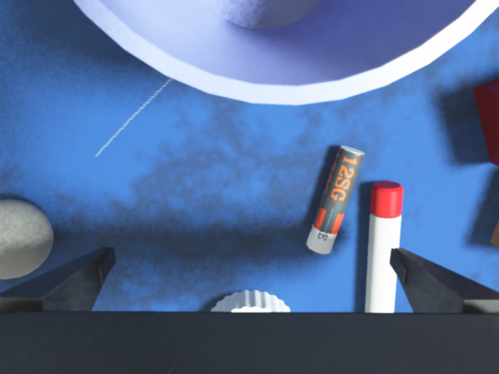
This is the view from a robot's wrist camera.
Operator: Need to align with the battery: what's my horizontal and vertical correction, in centimetres? Number only. Positive means right and up.
Robot: +3.3, +1.7
Operator: Need to align with the ball: what's my horizontal and vertical correction, in centimetres? Number only. Use signs: + is right and up.
Robot: -8.3, +0.8
Operator: Need to align with the surface at (139,309): what's my horizontal and vertical correction, in centimetres? Number only. Positive means right and up.
Robot: -5.2, -4.0
Operator: Need to align with the surface at (366,291): what's my horizontal and vertical correction, in centimetres? Number only. Count right and up as positive.
Robot: +5.0, -2.7
Operator: Need to align with the surface at (253,296): what's my horizontal and vertical correction, in centimetres? Number only. Use signs: + is right and up.
Robot: +0.1, -3.0
Operator: In this picture, the marker is left of the gripper or right?
Robot: right
Operator: Along the line the hand is pointing, how far ahead of the fingertips does the surface at (253,296) lie, in centimetres? Number only.
Robot: 1.8
